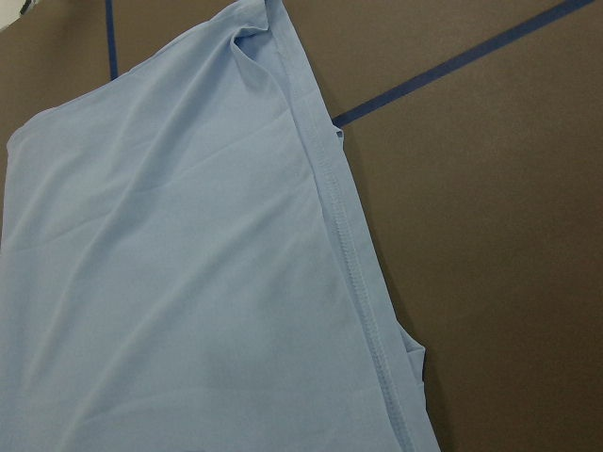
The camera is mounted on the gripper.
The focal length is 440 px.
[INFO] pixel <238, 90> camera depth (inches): 15.0
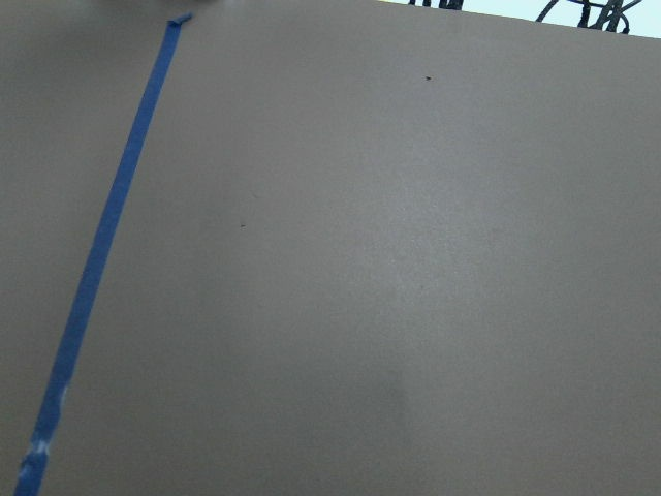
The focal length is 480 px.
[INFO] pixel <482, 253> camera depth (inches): 11.3
